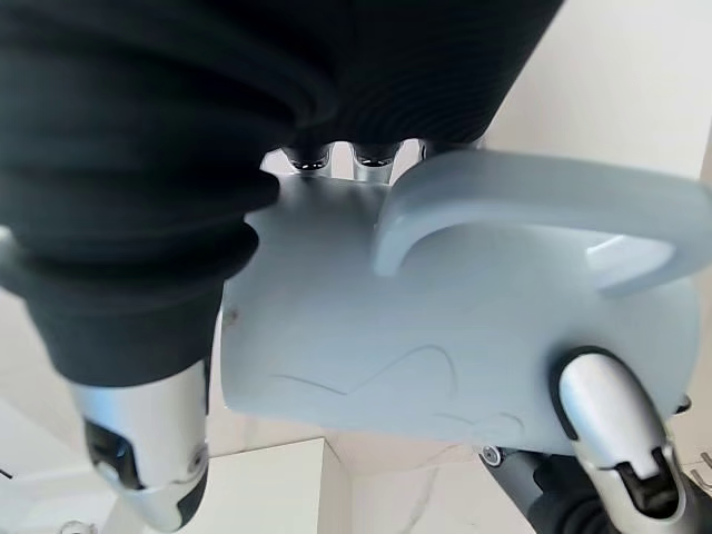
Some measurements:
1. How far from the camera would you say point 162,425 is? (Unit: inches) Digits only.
3
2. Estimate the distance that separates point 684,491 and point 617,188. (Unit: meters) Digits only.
0.12
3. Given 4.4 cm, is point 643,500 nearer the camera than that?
Nope
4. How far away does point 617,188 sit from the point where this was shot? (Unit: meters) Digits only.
0.06
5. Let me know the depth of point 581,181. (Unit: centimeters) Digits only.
6
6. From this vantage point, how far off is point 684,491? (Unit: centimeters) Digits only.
11
